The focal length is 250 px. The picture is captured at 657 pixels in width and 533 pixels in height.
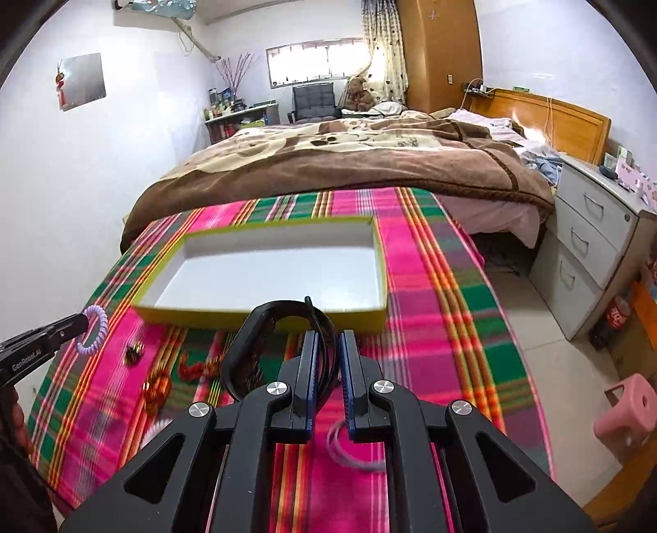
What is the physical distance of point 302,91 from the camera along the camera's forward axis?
222.5 centimetres

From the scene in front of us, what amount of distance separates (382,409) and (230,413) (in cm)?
4.7

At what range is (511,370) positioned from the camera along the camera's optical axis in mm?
161

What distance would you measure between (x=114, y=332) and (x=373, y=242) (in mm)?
360

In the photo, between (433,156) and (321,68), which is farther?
(321,68)

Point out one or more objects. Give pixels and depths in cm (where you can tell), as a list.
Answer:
- yellow-walled shallow cardboard box [274, 276]: 28.3 cm
- red drink can [617, 318]

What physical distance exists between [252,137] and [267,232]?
1.290 m

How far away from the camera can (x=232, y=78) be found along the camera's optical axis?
6.926 ft

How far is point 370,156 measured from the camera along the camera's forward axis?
2.665 feet

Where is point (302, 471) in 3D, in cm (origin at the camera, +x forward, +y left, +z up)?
(13.1, 1.6, -13.1)

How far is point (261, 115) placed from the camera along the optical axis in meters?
2.278

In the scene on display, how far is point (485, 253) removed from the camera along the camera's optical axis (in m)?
1.011

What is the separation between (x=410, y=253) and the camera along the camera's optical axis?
0.292m

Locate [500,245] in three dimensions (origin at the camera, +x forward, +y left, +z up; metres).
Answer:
(1.036, -0.864, 0.148)

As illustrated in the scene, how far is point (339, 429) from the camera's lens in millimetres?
152

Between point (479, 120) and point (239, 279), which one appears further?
point (479, 120)

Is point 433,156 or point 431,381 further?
point 433,156

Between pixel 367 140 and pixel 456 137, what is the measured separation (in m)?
0.491
